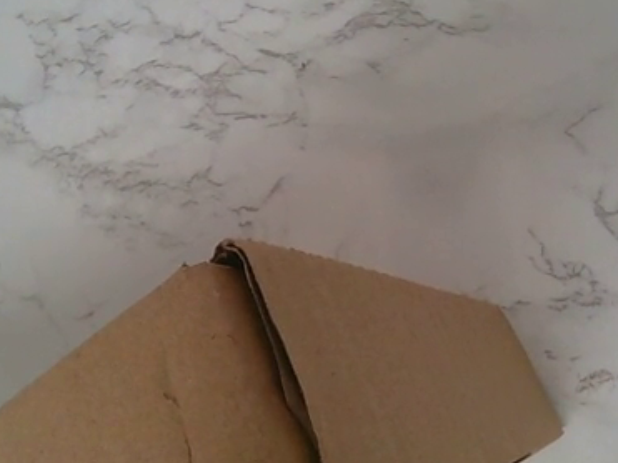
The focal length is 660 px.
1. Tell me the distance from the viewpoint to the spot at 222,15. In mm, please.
312 mm
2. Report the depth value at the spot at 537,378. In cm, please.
22.3 cm
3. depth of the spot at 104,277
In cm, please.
33.1 cm
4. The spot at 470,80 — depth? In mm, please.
251 mm
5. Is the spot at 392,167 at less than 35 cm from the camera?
Yes
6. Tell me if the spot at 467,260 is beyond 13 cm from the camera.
Yes
